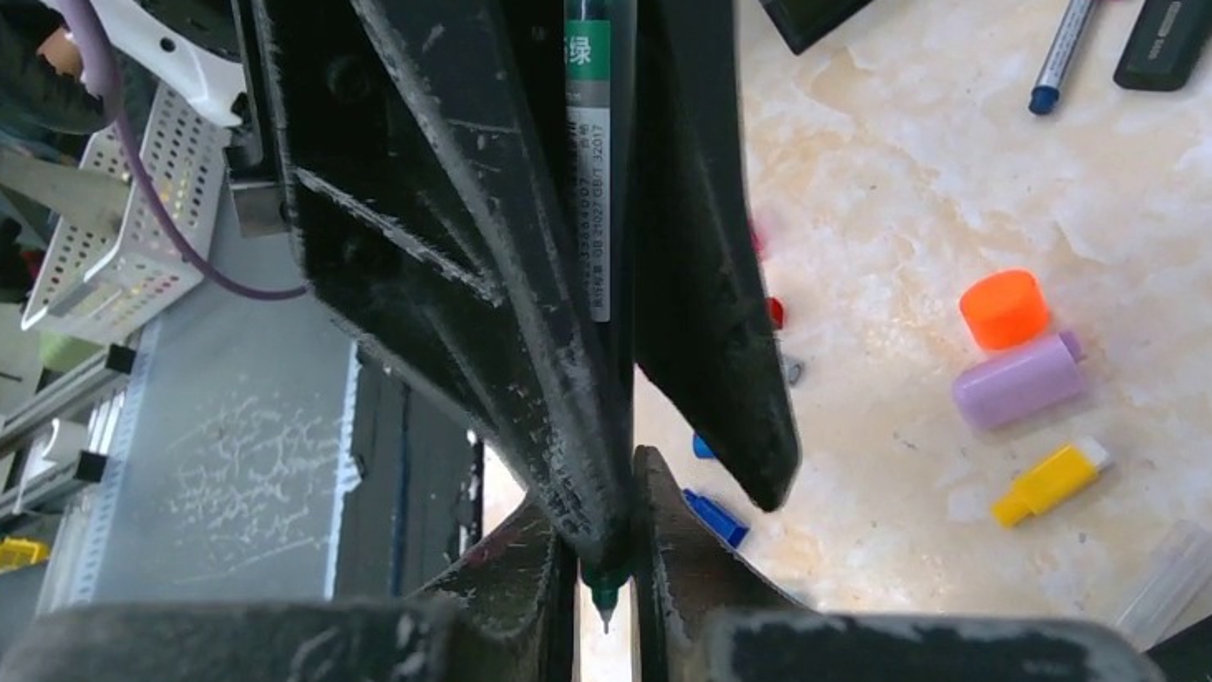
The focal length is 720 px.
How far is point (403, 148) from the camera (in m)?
0.115
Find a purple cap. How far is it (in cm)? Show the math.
Pixel: (1028, 379)
Edges: (1009, 353), (1032, 411)
Apparent span = √((1032 − 1009)² + (411 − 353)²) = 62 px
Actual span ≈ 2.2 cm
Distance = focal length × actual span / apparent span = 720 × 2.2 / 62 = 25.5 cm
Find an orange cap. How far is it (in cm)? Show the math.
Pixel: (1000, 304)
Edges: (990, 275), (1018, 343)
Apparent span = √((1018 − 990)² + (343 − 275)²) = 74 px
Actual span ≈ 2.7 cm
Distance = focal length × actual span / apparent span = 720 × 2.7 / 74 = 26.3 cm
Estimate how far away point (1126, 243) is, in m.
0.258
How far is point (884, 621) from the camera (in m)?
0.034
